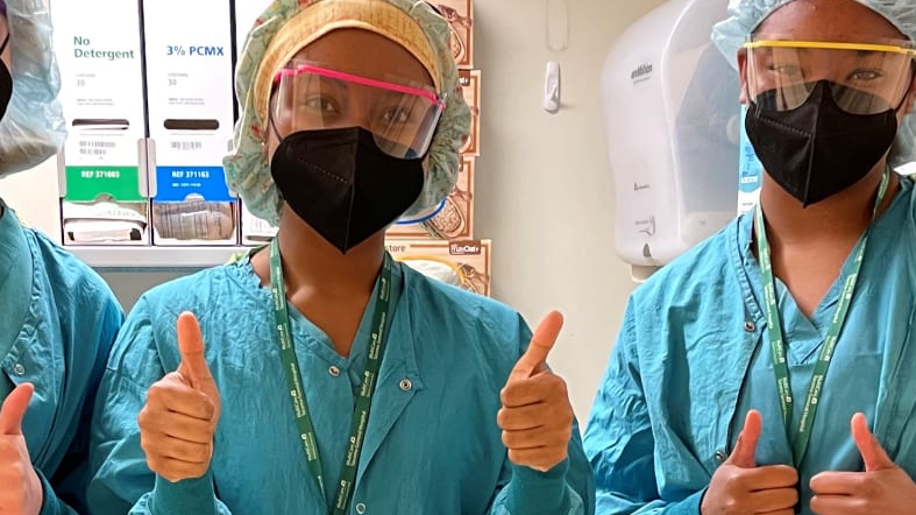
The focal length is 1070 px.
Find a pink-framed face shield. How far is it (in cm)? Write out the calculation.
Pixel: (356, 106)
Edge pixels: (274, 92), (438, 121)
Size in pixels = sqrt((438 - 274)**2 + (121 - 92)**2) = 167 px
Physical size ~ 14.5 cm
Depth = focal length * physical size / size in pixels = 1070 * 14.5 / 167 = 92.9 cm
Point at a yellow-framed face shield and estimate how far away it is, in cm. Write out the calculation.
Pixel: (831, 68)
Edge pixels: (744, 70), (914, 73)
Size in pixels = sqrt((914 - 744)**2 + (73 - 70)**2) = 170 px
Physical size ~ 15.2 cm
Depth = focal length * physical size / size in pixels = 1070 * 15.2 / 170 = 95.7 cm
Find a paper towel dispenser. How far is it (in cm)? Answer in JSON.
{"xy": [670, 126], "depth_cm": 169.8}
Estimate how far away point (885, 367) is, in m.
0.908
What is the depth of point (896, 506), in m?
0.860
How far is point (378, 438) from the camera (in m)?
0.910
